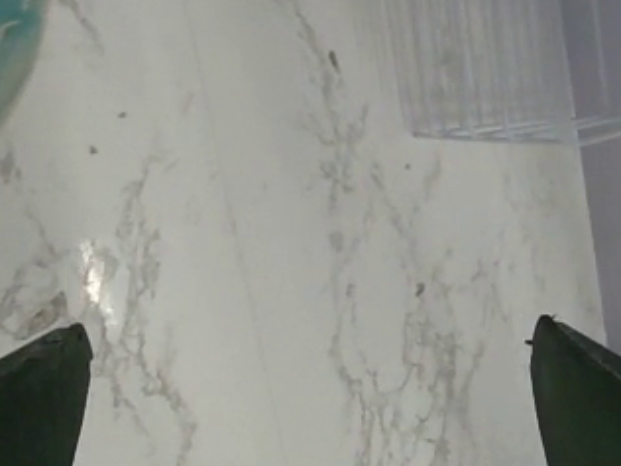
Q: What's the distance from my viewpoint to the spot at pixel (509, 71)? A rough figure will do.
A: 66 cm
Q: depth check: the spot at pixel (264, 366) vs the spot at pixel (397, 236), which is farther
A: The spot at pixel (397, 236)
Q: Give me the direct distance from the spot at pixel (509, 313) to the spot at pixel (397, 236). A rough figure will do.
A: 18 cm
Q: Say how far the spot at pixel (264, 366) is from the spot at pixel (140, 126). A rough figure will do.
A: 14 cm
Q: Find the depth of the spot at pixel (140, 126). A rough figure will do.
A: 34 cm
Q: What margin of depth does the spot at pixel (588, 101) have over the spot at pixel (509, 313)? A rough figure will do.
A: 20 cm
